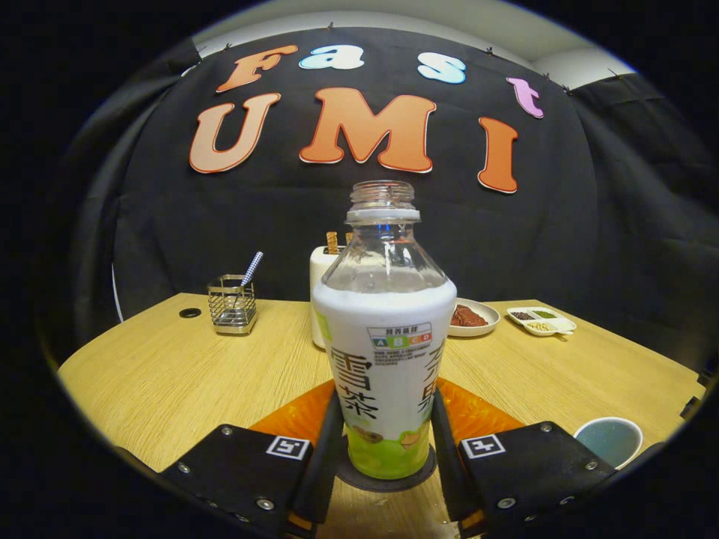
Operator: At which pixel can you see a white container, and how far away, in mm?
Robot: [320, 263], 328 millimetres
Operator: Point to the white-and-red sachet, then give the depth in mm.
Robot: I can't answer that: there isn't a white-and-red sachet in the photo.
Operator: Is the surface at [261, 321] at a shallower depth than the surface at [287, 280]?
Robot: Yes
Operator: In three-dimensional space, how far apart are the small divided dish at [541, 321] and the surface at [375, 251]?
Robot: About 561 millimetres
